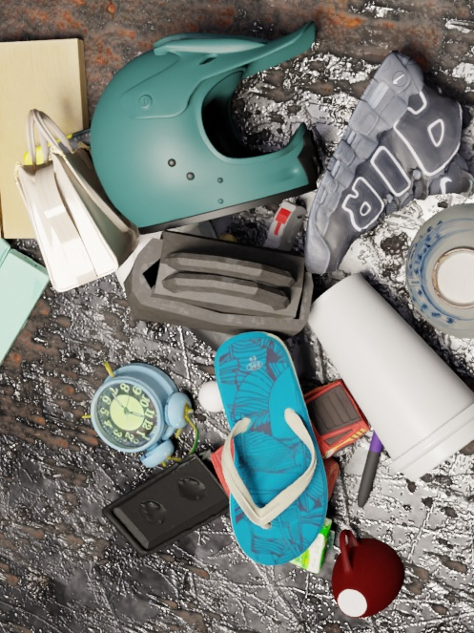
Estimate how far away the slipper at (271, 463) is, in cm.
98.3
